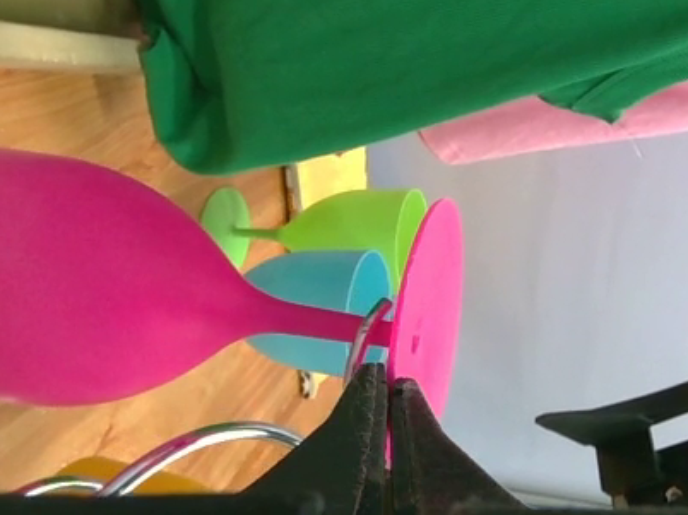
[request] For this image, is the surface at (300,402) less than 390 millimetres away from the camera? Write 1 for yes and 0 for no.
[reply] 0
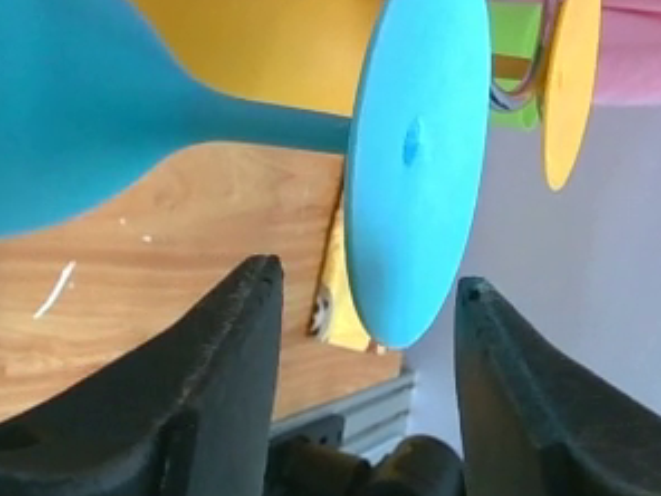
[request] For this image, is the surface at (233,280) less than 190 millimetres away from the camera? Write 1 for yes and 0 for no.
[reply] 1
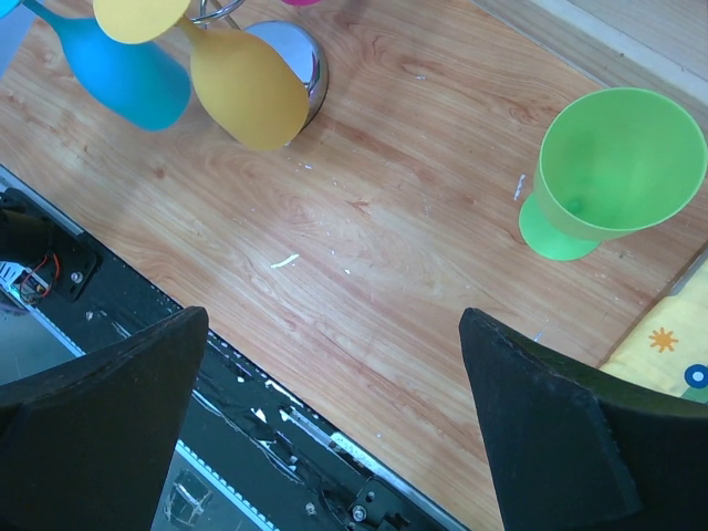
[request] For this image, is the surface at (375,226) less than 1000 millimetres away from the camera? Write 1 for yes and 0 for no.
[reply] 1
